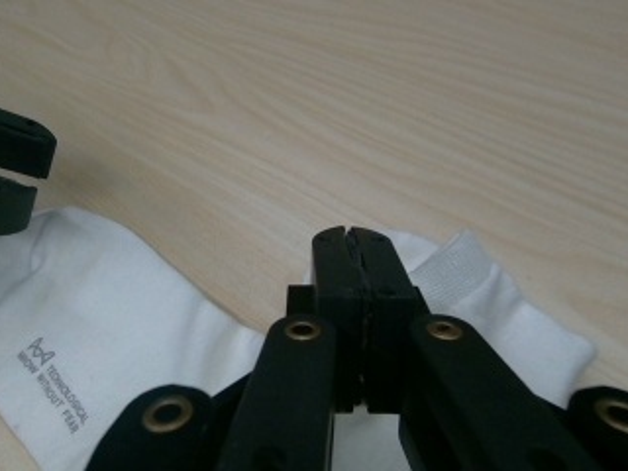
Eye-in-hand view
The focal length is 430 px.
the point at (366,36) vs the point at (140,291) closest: The point at (140,291).
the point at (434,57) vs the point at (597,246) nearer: The point at (597,246).
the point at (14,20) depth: 318 millimeters.
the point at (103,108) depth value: 252 millimeters.
